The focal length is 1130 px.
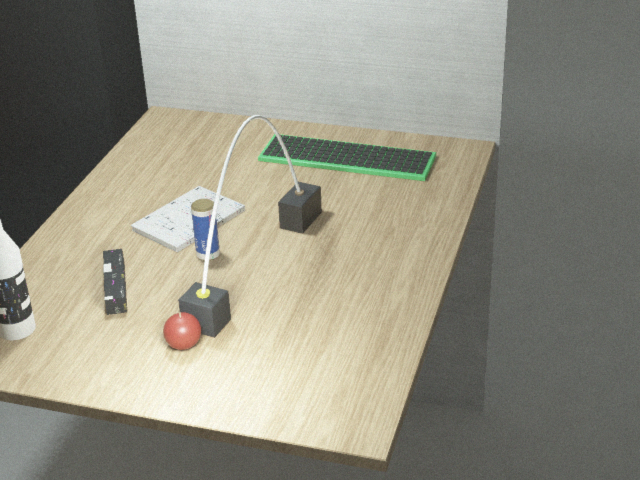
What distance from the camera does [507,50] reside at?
564.0cm

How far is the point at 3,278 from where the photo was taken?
7.214 feet

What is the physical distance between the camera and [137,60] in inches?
138.54

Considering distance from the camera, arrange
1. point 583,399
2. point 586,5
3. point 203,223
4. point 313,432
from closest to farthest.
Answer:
point 313,432
point 203,223
point 583,399
point 586,5

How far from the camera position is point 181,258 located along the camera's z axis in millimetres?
2509

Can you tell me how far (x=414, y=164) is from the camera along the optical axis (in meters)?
2.793

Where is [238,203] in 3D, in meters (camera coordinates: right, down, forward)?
(-0.193, -0.086, 2.671)

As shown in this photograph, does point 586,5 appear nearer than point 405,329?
No

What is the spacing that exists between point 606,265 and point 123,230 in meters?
2.060

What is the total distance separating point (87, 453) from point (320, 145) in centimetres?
119.0

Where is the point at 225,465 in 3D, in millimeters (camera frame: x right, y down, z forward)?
(-273, 653, 3262)

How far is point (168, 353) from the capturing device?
2228 millimetres

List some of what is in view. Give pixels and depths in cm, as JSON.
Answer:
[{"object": "box", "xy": [114, 282], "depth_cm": 236.9}, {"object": "keyboard", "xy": [350, 157], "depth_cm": 283.7}]

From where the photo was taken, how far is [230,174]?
110.93 inches

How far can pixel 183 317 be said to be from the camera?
87.02 inches

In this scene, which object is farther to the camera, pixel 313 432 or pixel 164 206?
pixel 164 206

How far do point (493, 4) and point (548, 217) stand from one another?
173.8cm

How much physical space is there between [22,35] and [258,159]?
37.09 inches
